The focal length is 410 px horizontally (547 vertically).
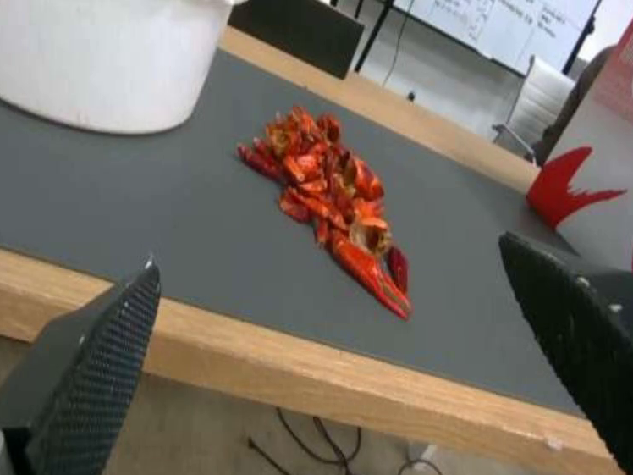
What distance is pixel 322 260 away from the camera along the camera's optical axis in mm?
289

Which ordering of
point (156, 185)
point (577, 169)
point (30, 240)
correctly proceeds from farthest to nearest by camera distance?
point (577, 169), point (156, 185), point (30, 240)

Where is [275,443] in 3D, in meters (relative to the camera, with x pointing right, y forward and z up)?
(-0.113, 1.121, -0.419)

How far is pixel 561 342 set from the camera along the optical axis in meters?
0.098

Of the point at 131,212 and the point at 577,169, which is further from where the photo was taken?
the point at 577,169

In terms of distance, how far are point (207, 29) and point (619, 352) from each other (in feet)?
0.902

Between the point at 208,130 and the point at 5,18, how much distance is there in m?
0.156

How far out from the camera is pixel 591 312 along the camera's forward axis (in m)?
0.088

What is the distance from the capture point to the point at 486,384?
0.906 feet

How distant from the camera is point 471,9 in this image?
2591 millimetres

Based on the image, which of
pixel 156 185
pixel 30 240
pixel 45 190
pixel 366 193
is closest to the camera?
pixel 30 240

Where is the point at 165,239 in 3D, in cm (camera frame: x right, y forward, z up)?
(-8.7, 23.2, -0.1)

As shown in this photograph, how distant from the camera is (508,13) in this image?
8.655 ft

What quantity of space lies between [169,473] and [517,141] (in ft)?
5.931

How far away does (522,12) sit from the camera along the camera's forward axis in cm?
264.8

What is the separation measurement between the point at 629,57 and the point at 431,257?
0.415 meters

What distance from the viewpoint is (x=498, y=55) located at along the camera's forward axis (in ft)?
9.011

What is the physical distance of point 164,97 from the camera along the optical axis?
0.945 ft

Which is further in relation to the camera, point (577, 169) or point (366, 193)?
point (577, 169)

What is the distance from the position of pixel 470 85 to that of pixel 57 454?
330.5cm

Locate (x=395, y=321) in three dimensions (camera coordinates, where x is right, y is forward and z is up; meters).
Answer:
(0.052, 0.280, -0.042)

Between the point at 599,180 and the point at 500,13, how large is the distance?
2.419 meters

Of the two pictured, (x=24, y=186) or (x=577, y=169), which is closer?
(x=24, y=186)
